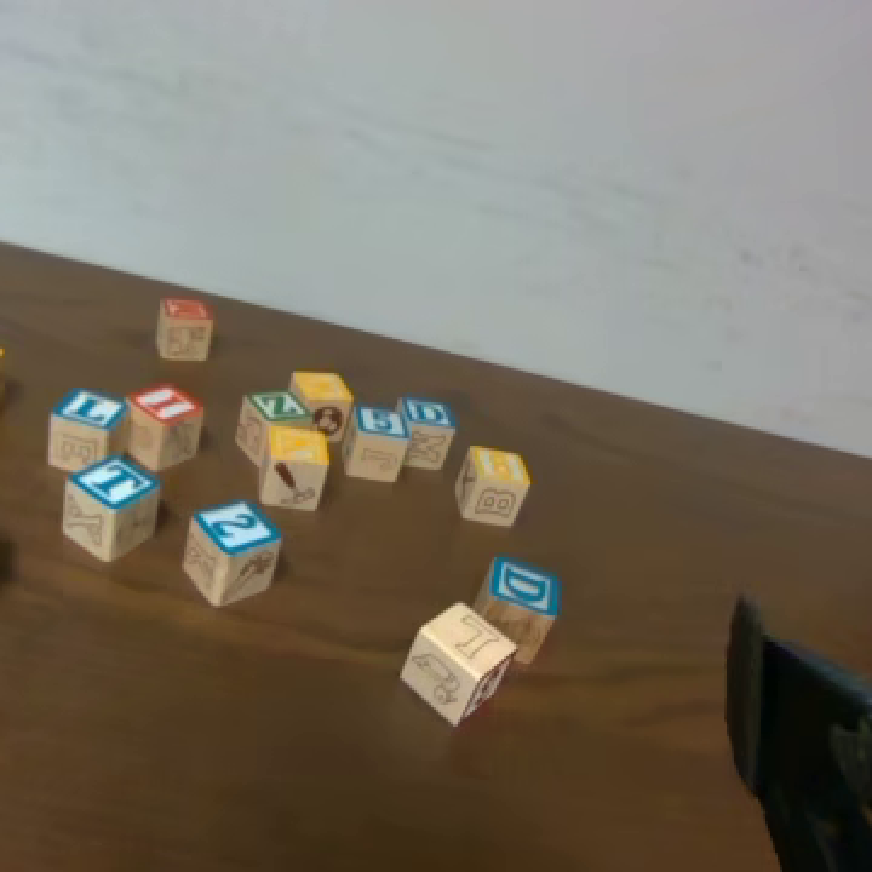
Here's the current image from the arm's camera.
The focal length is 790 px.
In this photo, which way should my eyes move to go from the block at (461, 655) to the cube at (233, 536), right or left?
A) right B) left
B)
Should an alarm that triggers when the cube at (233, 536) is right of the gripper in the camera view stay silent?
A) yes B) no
A)
